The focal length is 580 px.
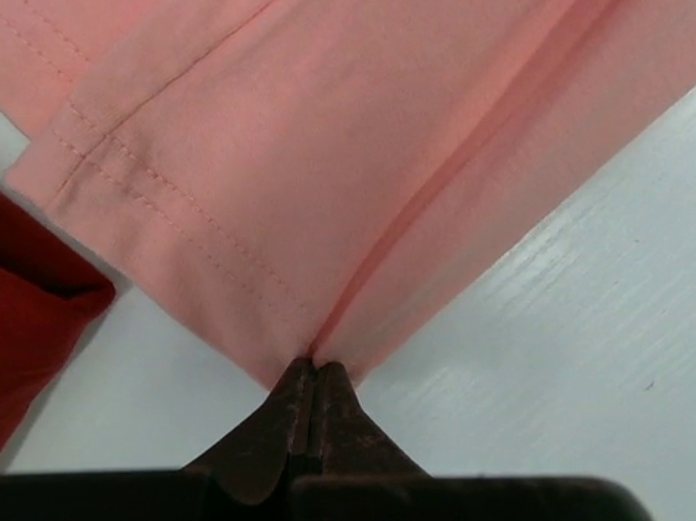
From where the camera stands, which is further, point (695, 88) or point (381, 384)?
point (381, 384)

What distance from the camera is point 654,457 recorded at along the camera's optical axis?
5.94 inches

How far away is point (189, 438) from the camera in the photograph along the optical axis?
162 millimetres

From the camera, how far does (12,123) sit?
0.135 meters

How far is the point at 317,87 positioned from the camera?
12.6 centimetres

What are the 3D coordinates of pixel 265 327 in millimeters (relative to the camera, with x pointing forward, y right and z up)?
(144, -21, -17)

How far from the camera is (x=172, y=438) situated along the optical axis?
0.163 meters

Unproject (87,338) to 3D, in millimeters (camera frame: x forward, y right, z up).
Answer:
(154, -71, -21)

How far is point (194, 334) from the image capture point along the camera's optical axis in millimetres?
151

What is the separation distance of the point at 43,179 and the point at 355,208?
0.242 feet

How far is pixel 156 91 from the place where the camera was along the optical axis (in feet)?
0.424

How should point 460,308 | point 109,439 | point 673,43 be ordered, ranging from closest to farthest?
point 673,43, point 460,308, point 109,439

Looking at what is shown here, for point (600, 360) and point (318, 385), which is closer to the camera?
point (318, 385)

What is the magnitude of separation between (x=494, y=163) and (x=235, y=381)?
3.44 inches

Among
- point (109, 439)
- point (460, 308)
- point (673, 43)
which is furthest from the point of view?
point (109, 439)

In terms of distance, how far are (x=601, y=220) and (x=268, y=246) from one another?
0.077 meters

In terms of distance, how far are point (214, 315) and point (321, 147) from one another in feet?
0.165

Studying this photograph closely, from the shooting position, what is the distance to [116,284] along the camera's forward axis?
14.8 cm

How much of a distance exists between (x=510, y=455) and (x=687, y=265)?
66mm

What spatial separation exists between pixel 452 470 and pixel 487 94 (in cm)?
10.0

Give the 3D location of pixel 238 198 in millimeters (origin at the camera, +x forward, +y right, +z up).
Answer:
(135, -26, 14)

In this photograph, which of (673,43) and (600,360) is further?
(600,360)

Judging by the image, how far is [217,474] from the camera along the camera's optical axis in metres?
0.073
